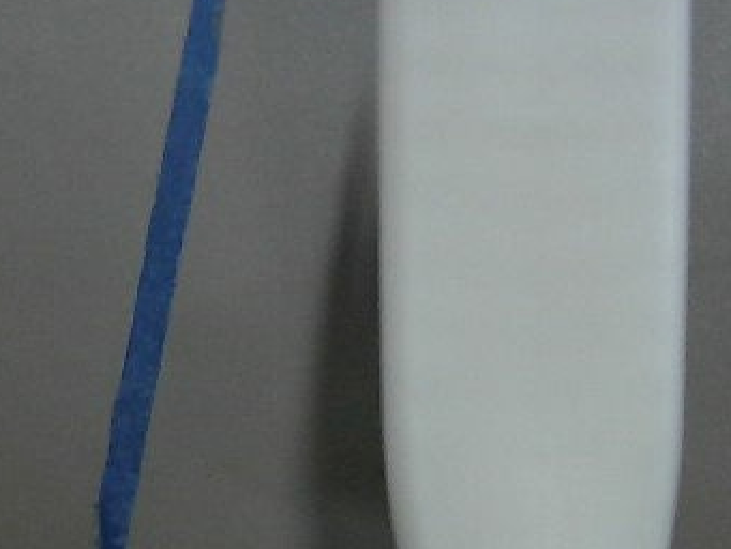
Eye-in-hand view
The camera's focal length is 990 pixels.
For this image, determine the depth of pixel (x=622, y=417). Give it in cm. Leave out the unit.
=> 11.6
Which one's further back, pixel (x=455, y=539) or pixel (x=348, y=50)?
=> pixel (x=348, y=50)
What is the distance between the camera and pixel (x=118, y=52) in cm? Leave out the unit.
=> 27.3
Say how far pixel (x=622, y=417) is from pixel (x=183, y=417). Give it in cm. Leave out the unit.
=> 16.9
Not the pixel distance, the real one: how far is pixel (x=118, y=52) from pixel (x=455, y=539) in cm? Leave out the unit.
=> 19.6
the depth at pixel (x=511, y=189) in cm? Leave out the unit.
=> 11.7
